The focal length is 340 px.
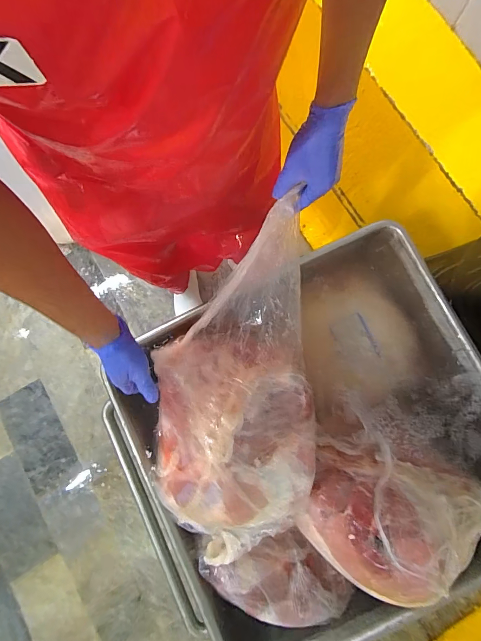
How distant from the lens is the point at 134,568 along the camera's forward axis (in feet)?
3.774

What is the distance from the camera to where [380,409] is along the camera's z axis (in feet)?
2.163

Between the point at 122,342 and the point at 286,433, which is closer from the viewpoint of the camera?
the point at 122,342

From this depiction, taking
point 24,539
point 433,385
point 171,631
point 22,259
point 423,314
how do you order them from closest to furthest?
point 22,259
point 433,385
point 423,314
point 171,631
point 24,539

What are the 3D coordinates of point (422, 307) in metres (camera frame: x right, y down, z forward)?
(0.392, -0.027, 0.732)

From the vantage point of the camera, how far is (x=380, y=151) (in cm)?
86.4

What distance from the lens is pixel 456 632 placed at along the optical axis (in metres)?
1.091

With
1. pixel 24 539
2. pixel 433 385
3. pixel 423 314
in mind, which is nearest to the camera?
pixel 433 385

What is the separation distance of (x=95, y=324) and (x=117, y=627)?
1255mm

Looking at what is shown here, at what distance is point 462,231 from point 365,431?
0.484 m

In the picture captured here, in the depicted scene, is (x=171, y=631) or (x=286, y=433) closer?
(x=286, y=433)

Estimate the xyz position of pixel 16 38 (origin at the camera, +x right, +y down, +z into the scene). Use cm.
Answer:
(-11.2, -14.1, 17.0)

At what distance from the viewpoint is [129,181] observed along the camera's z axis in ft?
1.325

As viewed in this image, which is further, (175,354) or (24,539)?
(24,539)

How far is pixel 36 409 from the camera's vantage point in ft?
4.260

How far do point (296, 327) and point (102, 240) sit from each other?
354 millimetres

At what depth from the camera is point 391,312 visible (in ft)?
2.453

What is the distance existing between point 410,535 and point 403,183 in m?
0.756

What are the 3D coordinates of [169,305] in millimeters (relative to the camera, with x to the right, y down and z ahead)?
(-283, -62, 1365)

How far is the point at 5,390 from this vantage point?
1311 mm

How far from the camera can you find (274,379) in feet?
1.831

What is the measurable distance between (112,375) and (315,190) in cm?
40.8

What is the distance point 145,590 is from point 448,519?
40.72 inches
